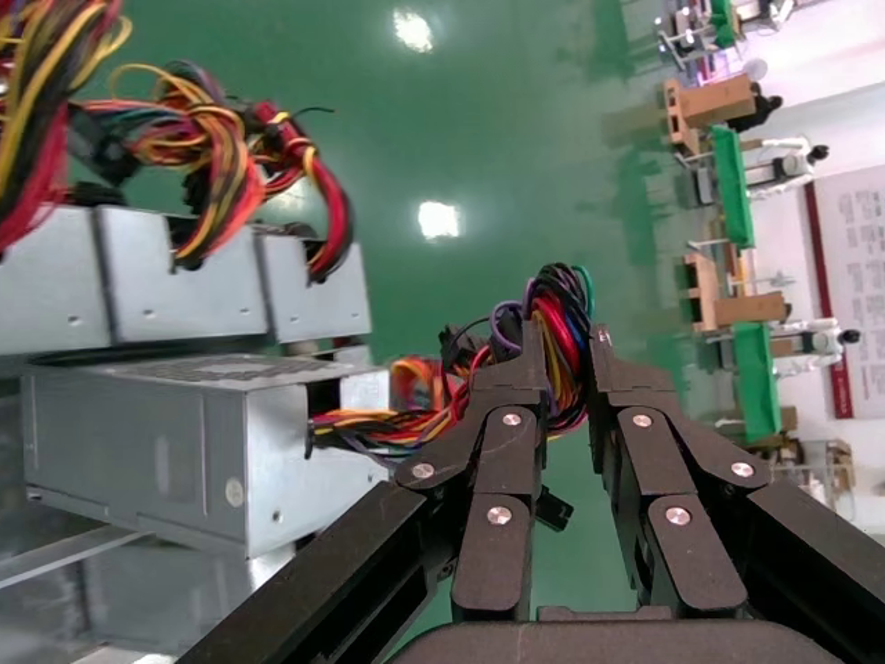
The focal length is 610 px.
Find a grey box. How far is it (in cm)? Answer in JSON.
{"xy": [173, 303], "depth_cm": 29.0}
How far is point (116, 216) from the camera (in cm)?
26.8
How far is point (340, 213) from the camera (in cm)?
37.8
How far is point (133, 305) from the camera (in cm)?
27.2
